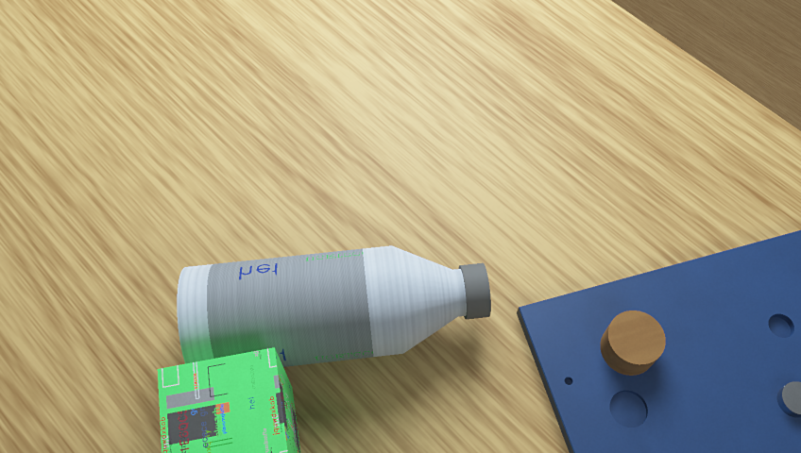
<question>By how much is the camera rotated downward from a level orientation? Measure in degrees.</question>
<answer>62</answer>
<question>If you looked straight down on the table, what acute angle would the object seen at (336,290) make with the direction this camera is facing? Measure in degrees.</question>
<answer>84</answer>
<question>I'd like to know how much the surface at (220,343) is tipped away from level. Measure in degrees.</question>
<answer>47</answer>
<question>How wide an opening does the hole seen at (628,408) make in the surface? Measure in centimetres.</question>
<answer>2.0</answer>
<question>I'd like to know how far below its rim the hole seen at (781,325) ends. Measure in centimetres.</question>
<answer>0.5</answer>
